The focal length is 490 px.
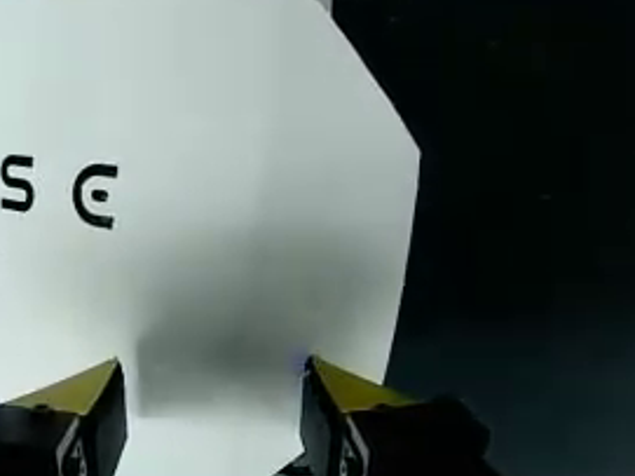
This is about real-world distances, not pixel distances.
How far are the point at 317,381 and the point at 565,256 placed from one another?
3.61 inches

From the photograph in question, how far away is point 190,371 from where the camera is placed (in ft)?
0.38

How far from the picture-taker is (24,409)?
74 millimetres

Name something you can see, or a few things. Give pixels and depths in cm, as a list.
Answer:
- lid [146,195]: 11.1 cm

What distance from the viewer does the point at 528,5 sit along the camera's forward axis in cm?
12.1

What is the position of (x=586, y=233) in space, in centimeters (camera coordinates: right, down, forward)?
(8.6, 0.0, 13.9)

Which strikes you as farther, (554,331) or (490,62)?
(554,331)

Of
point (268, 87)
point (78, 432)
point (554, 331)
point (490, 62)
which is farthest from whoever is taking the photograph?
point (554, 331)

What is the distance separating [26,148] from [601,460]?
0.24 metres

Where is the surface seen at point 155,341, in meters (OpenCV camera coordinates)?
(-0.039, 0.026, 0.115)

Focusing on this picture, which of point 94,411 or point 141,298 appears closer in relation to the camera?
point 94,411

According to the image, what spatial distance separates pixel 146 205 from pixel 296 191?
3.6 centimetres

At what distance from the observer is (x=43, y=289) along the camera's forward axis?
0.393 ft

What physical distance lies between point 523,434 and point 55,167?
18.4 cm

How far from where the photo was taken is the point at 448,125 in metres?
0.14

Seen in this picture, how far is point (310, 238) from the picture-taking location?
110 millimetres

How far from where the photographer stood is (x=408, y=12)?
0.13m

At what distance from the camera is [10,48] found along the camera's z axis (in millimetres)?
113
